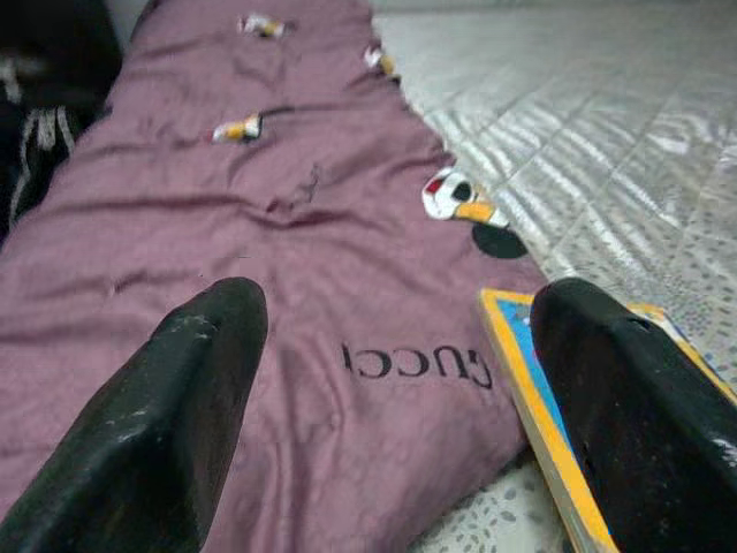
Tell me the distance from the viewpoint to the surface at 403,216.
438 millimeters.

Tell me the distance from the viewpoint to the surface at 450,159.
522 millimeters.

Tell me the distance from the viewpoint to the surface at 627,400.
67 millimeters.

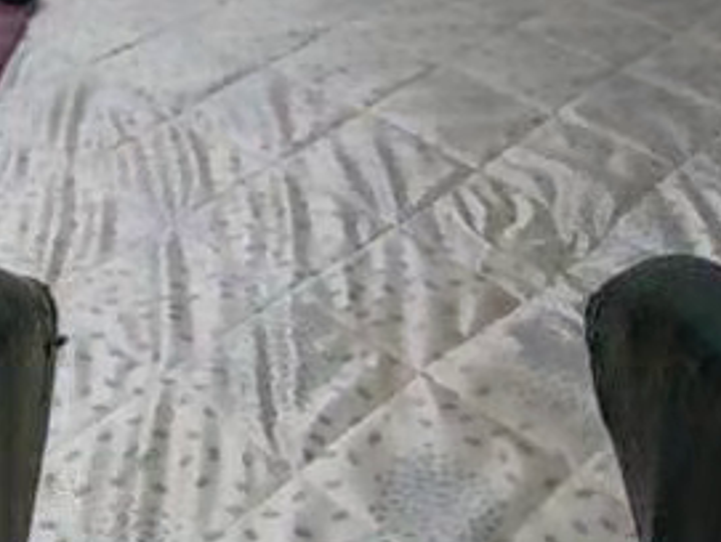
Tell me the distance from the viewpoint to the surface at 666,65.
843 millimeters.

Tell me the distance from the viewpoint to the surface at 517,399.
572 millimeters.

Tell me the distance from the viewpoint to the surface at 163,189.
671 millimeters.

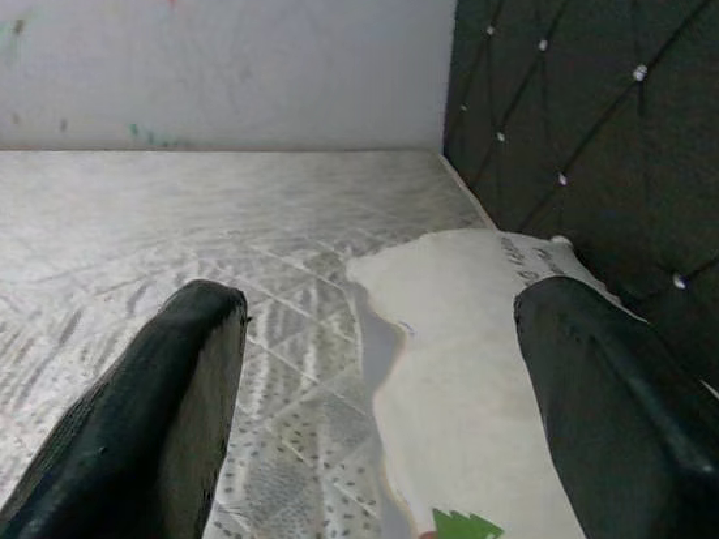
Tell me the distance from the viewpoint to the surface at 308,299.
800 millimeters.

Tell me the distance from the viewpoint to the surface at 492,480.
376 millimeters.

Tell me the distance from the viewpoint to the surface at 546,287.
100 millimeters.

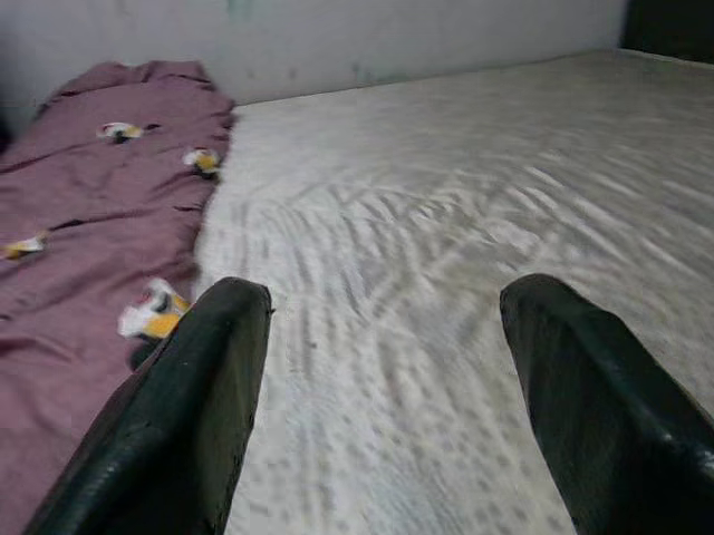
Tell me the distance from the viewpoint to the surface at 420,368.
395 millimeters.

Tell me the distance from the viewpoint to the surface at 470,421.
345 millimeters.

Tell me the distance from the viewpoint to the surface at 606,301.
440 millimeters.

